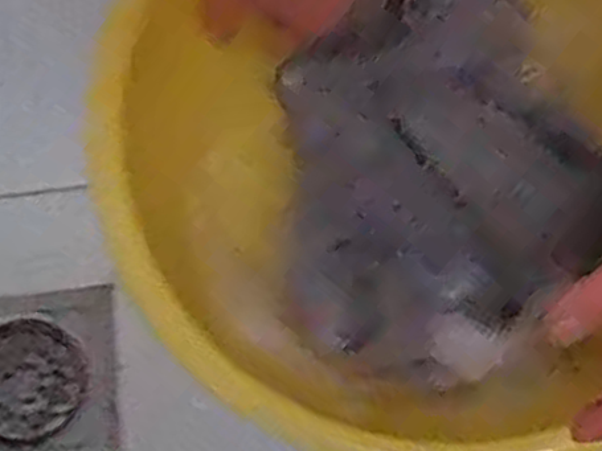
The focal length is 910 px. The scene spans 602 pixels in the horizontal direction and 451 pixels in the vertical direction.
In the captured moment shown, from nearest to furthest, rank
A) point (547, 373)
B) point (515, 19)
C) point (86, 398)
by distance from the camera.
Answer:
1. point (547, 373)
2. point (515, 19)
3. point (86, 398)

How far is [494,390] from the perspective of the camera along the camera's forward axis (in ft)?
1.414

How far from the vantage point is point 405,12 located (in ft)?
1.566

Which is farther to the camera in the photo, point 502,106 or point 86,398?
point 86,398

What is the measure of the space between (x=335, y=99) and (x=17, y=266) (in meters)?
0.208

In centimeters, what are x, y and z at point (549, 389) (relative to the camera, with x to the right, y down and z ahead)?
(11.7, 7.7, 42.1)

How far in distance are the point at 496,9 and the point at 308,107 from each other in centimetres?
11.1

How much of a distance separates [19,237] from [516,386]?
0.965 feet

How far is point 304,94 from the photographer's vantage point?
483 mm

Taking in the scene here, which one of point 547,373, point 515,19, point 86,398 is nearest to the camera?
point 547,373

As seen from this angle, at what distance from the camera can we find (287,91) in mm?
484

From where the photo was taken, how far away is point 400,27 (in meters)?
0.477

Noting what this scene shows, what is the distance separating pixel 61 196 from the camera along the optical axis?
0.544m

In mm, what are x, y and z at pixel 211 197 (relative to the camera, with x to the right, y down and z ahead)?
(-46, -14, 467)

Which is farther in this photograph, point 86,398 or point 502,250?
point 86,398

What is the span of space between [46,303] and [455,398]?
0.243 metres

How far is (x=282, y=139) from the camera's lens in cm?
48.1

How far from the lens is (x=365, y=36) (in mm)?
482

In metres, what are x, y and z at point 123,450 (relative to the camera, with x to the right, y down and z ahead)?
(-0.100, 0.127, 0.517)

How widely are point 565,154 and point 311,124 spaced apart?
13.2 centimetres

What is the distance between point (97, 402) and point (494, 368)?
0.758 feet

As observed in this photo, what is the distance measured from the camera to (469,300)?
45.1cm
